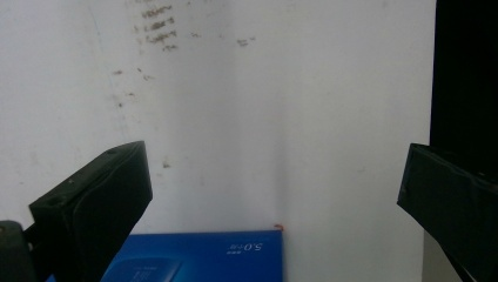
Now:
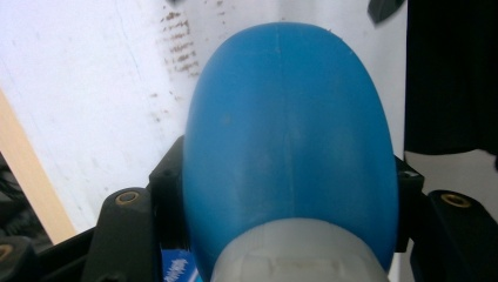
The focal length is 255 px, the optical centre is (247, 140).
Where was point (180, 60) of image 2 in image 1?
[154, 28]
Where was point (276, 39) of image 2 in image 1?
moved
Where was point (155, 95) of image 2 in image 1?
[119, 73]
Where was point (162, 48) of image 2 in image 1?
[132, 12]
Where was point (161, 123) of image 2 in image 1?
[124, 110]
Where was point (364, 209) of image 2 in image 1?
out of view
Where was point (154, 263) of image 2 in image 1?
on the gripper
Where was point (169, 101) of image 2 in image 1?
[137, 81]
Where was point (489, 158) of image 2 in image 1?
hidden
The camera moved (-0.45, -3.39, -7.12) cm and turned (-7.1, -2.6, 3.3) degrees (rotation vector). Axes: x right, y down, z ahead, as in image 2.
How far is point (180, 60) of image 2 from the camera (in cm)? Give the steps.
Match in image 1: (154, 28)
Lens distortion: small
Corrected for the turn = (154, 28) rotated by (7.1, 2.6, -3.3) degrees = (154, -4)
Shift in y = -4 - 60 = -64 px
Pixels from centre = -4 - 140 = -144 px
Depth = (focal length · move down - pixels from centre · move ahead) / shift = (255 · (-3.39) - (-144) · (-7.12)) / (-64) = (-864.45 - 1025.28) / (-64) = -1889.73 / (-64) = 29.5 cm
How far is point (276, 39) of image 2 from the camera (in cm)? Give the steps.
Match in image 1: it moved, so can't triangulate
Depth by eye ≈ 7.6 cm
